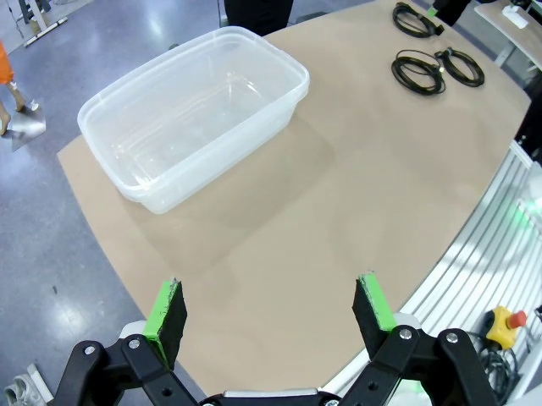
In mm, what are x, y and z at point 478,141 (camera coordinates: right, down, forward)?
(478, -153, 584)

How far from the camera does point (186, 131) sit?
0.509 metres

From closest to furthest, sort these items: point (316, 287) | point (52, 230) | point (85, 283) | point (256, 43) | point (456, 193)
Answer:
1. point (316, 287)
2. point (256, 43)
3. point (456, 193)
4. point (85, 283)
5. point (52, 230)

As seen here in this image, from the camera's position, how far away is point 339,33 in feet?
2.264

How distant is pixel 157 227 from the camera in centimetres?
44.6

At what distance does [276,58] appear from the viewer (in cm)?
46.7

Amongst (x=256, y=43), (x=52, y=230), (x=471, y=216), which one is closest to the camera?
(x=256, y=43)

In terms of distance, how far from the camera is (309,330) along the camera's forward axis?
403 millimetres

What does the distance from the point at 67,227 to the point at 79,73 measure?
1.228 meters

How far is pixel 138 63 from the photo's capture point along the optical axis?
71.49 inches

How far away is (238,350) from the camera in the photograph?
15.13 inches

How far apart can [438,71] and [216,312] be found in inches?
29.52

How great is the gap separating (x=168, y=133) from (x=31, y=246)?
1.349 m

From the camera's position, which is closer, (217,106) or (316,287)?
(316,287)

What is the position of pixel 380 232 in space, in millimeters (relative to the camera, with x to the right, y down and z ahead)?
(177, 39, 472)

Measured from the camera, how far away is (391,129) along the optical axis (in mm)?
564

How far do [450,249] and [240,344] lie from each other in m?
0.522

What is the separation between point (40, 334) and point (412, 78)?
69.83 inches

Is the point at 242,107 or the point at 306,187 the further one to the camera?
the point at 242,107

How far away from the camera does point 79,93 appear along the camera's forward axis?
66.57 inches

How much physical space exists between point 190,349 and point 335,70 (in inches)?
23.93

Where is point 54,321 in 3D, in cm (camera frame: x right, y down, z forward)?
(-101.5, 53.6, 112.2)
